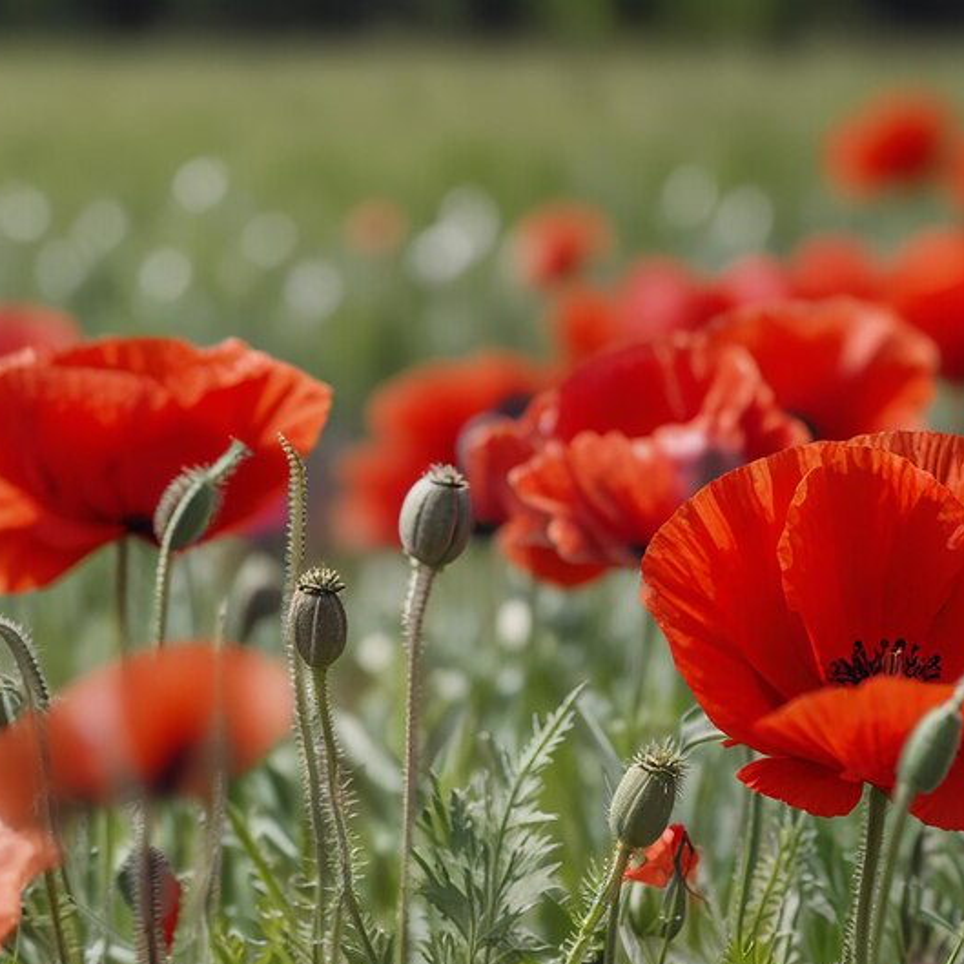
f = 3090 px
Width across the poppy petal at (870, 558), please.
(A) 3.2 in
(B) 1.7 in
B
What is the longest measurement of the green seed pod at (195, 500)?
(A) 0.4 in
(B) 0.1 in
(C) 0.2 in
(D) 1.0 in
D
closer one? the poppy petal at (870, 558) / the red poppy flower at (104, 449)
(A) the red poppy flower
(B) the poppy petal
B
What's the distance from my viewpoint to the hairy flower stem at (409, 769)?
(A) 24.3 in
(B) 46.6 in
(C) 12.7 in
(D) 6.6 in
A
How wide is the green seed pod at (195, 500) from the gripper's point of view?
0.4 in
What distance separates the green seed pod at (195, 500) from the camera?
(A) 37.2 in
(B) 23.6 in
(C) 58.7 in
B
